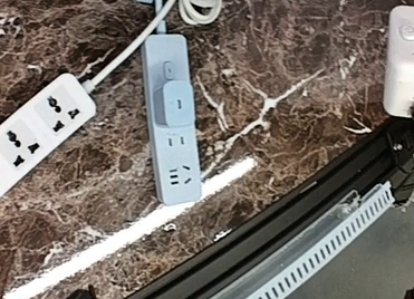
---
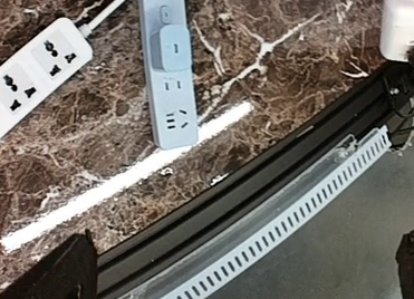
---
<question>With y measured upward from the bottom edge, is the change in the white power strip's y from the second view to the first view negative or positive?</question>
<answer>Negative</answer>
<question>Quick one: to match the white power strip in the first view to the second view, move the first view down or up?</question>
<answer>Up</answer>
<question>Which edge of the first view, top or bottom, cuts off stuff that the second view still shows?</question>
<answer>Bottom</answer>
